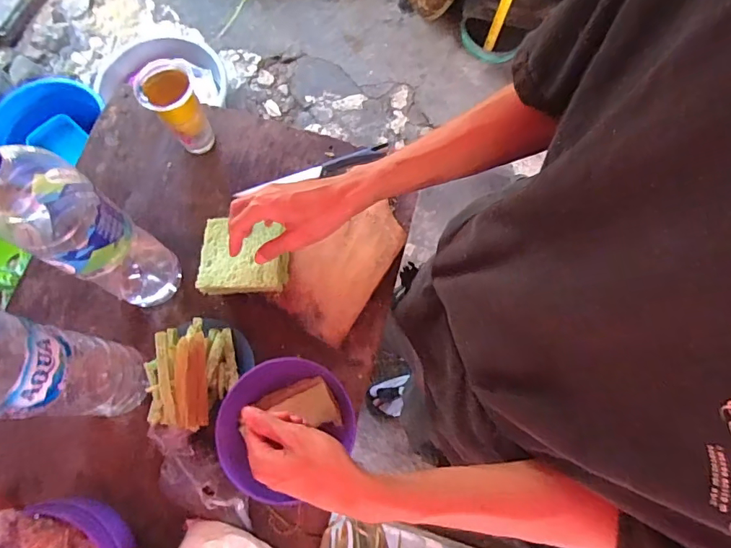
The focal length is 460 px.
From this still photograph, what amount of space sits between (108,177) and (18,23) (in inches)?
65.23

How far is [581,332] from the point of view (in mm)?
304

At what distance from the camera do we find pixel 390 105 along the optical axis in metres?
1.691

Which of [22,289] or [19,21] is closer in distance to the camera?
[22,289]

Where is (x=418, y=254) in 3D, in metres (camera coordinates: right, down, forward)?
(0.173, -0.065, 1.525)

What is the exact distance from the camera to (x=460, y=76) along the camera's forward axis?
1730 millimetres

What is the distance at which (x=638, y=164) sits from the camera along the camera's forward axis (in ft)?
0.820

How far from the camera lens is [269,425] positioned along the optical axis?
1.429 ft

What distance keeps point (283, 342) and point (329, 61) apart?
4.654 feet

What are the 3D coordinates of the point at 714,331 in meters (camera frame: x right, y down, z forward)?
(0.171, 0.028, 0.226)

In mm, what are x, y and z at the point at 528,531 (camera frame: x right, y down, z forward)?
(127, 201, 361)

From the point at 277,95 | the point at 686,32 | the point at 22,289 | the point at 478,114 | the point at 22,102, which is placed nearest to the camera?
the point at 686,32

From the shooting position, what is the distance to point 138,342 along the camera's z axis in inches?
24.03

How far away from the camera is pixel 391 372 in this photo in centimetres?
138.2

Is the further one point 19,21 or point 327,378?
point 19,21

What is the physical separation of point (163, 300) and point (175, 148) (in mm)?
233

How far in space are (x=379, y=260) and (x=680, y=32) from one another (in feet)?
1.427

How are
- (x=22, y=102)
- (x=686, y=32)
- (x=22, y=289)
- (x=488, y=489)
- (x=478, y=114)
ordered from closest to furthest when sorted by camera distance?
(x=686, y=32)
(x=488, y=489)
(x=478, y=114)
(x=22, y=289)
(x=22, y=102)

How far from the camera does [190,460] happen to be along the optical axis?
52.6 centimetres

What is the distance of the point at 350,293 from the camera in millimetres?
621

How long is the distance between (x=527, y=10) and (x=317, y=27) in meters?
0.761

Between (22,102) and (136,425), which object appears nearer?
(136,425)

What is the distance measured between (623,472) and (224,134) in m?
0.650
